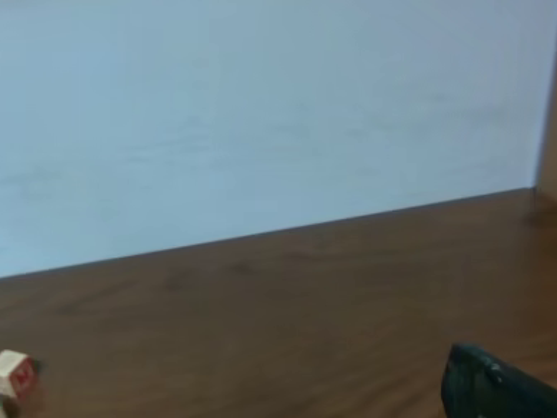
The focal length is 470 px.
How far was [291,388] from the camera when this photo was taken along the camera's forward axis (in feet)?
1.392

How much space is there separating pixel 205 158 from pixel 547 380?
1.389 feet

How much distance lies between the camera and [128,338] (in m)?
0.490

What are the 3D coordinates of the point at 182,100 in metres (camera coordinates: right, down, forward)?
(-0.120, -0.134, 0.566)

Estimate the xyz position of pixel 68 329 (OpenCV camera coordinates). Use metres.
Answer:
(-0.244, 0.141, 0.508)

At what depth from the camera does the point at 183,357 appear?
46.3 centimetres

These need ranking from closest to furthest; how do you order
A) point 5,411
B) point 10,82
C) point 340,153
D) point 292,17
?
point 5,411 < point 10,82 < point 292,17 < point 340,153

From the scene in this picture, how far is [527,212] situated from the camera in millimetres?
698

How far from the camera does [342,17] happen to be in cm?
58.5

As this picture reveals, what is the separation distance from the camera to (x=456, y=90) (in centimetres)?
67.1

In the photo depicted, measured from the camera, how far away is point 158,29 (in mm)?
525

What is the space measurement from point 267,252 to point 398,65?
0.977 ft

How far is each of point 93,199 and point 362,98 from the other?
0.379m

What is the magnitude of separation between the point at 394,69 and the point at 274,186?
21.6cm

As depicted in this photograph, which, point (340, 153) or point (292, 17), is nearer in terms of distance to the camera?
point (292, 17)

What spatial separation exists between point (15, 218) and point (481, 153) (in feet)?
2.167

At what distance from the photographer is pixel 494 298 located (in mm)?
530

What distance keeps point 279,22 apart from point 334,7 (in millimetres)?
68

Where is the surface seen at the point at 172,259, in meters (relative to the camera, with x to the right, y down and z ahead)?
(-0.149, 0.071, 0.637)

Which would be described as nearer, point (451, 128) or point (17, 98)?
point (17, 98)

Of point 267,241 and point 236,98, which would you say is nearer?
point 236,98

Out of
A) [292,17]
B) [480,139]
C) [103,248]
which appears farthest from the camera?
[480,139]

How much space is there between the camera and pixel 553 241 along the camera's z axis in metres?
0.629
